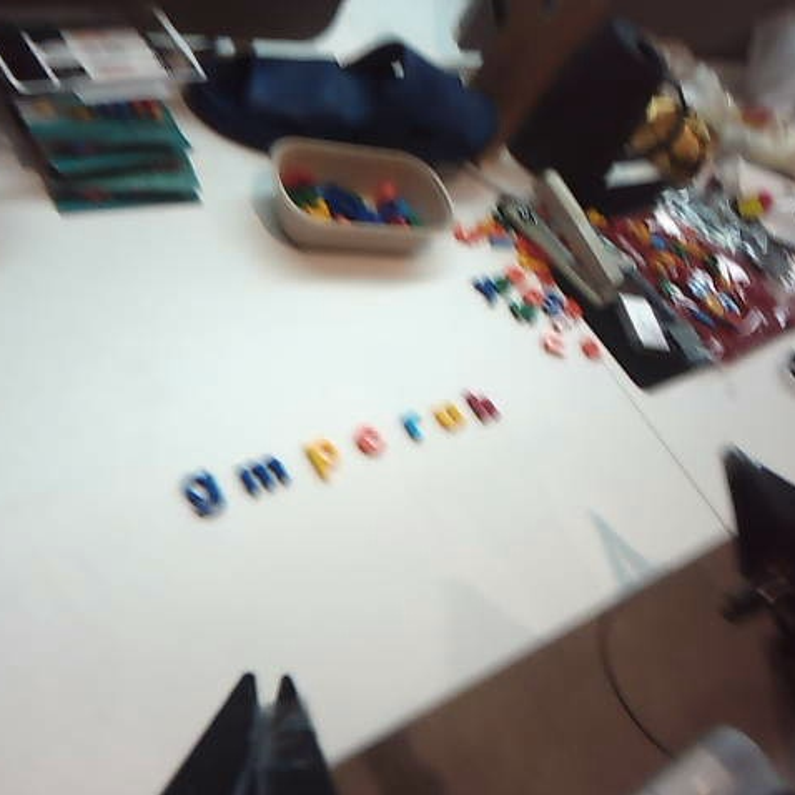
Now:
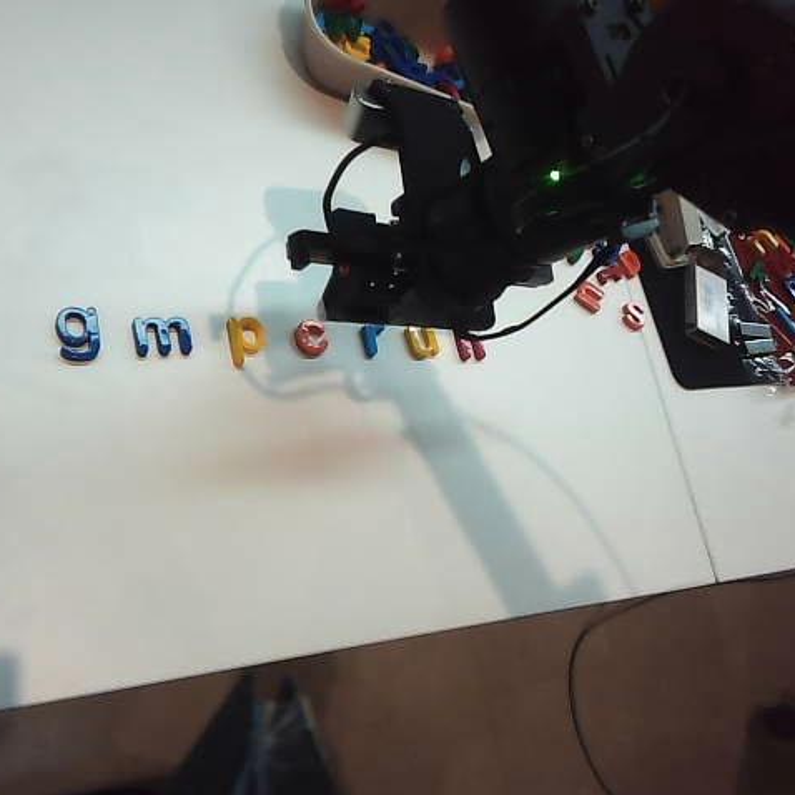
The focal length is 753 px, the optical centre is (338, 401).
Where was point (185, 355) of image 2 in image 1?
[285, 485]
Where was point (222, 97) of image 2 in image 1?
[233, 273]
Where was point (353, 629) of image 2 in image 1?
[488, 662]
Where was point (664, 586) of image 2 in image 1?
[695, 553]
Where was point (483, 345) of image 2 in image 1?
[493, 405]
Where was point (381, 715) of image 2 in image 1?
[464, 766]
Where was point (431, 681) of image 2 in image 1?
[496, 719]
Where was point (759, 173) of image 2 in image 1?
moved
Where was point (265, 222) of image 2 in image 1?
[298, 363]
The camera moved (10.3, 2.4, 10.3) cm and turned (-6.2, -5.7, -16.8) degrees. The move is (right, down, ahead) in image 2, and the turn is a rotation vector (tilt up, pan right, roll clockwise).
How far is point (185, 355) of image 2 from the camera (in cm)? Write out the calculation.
In image 1: (285, 485)
Lens distortion: small
Without the rotation = (285, 485) rotated by (6.2, 5.7, 16.8) degrees = (349, 396)
Disparity in x = 349 - 185 = 164 px
Pixels from centre = 349 - 338 = 11 px
Depth = (focal length * move right - pixels from centre * move ahead) / disparity = (753 * 10.3 - 11 * 10.3) / 164 = (7755.9 - 113.3) / 164 = 7642.6 / 164 = 46.6 cm
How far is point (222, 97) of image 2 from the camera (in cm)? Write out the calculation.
In image 1: (233, 273)
Lens distortion: small
Without the rotation = (233, 273) rotated by (6.2, 5.7, 16.8) degrees = (360, 175)
Disparity in x = 360 - 222 = 138 px
Pixels from centre = 360 - 338 = 22 px
Depth = (focal length * move right - pixels from centre * move ahead) / disparity = (753 * 10.3 - 22 * 10.3) / 138 = (7755.9 - 226.6) / 138 = 7529.3 / 138 = 54.6 cm
